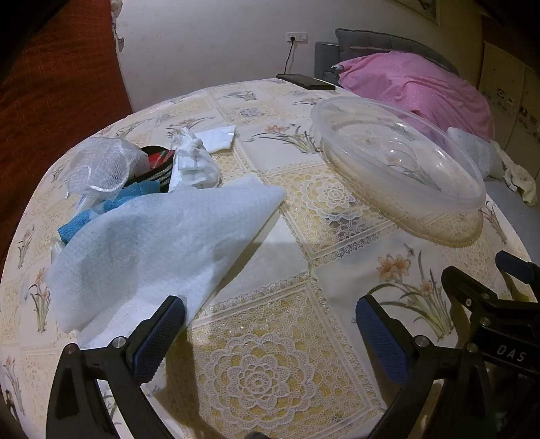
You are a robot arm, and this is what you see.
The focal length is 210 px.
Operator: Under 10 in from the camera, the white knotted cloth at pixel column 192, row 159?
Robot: yep
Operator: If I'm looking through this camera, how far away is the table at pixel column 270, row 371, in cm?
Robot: approx. 9.3 cm
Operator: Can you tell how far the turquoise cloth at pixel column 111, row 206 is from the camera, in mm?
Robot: approx. 111 mm
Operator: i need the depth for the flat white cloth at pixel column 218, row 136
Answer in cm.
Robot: approx. 21.1 cm
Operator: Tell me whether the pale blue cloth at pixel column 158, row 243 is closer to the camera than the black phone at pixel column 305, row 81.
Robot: yep
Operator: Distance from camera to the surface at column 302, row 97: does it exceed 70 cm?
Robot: nope
